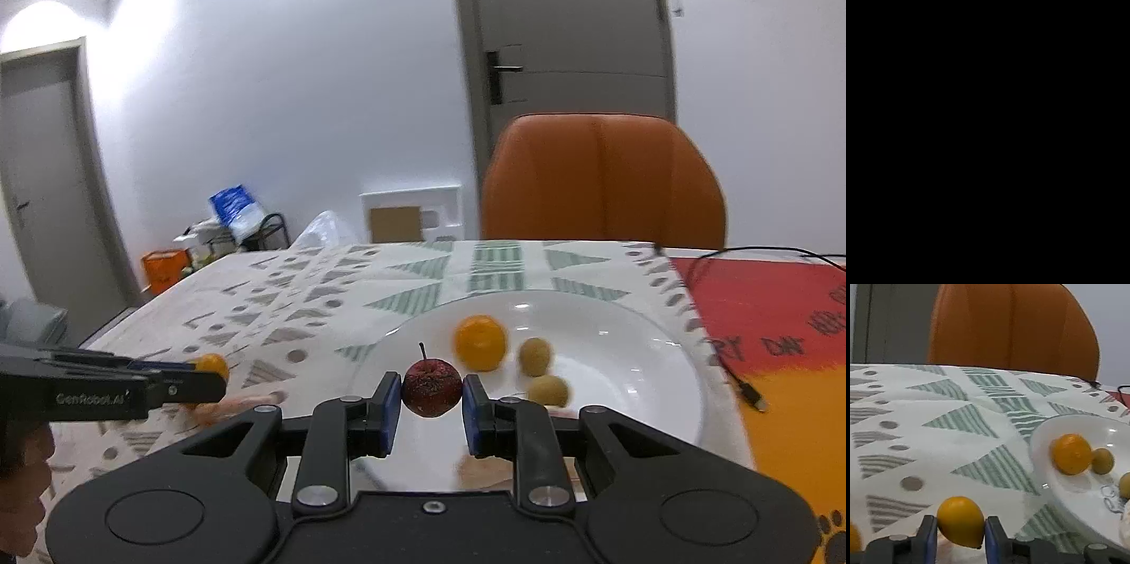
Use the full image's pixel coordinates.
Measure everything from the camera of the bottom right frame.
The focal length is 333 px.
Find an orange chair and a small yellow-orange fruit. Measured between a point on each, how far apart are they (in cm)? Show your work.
Orange chair: pixel (1013, 319), depth ≈ 77.3 cm
Small yellow-orange fruit: pixel (960, 521), depth ≈ 14.5 cm
Offset in the image plane ≈ 36.5 cm
Depth offset = 77.3 − 14.5 = 62.8 cm
Distance = √(offset in the image plane² + depth offset²) = √(36.5² + 62.8²) = 72.6 cm
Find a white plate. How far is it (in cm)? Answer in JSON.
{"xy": [1082, 505], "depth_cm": 27.6}
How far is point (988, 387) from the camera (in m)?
0.46
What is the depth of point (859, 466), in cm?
26.2
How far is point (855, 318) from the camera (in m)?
1.49
